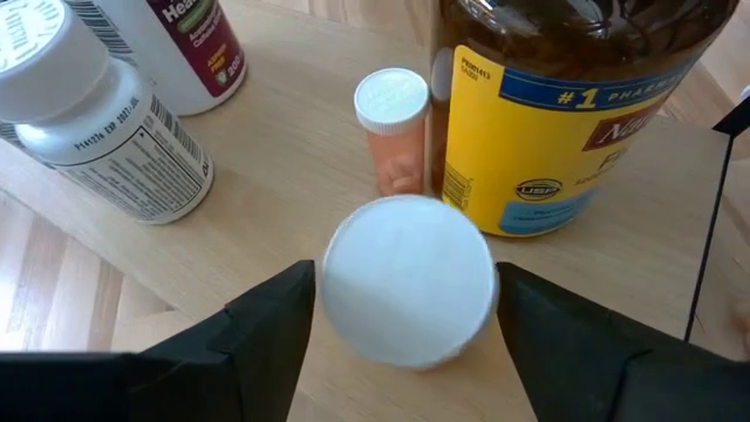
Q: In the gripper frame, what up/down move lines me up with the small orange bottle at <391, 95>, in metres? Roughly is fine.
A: You'd move 0.05 metres up.
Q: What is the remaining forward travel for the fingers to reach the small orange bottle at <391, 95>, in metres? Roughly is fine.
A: It's 0.05 metres.
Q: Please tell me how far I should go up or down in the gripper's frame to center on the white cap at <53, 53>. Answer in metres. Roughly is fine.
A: Move the gripper 0.06 metres up.
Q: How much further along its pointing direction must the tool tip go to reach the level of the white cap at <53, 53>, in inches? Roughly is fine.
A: The white cap at <53, 53>: 2 inches.
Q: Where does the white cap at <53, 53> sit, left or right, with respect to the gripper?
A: The white cap at <53, 53>? left.
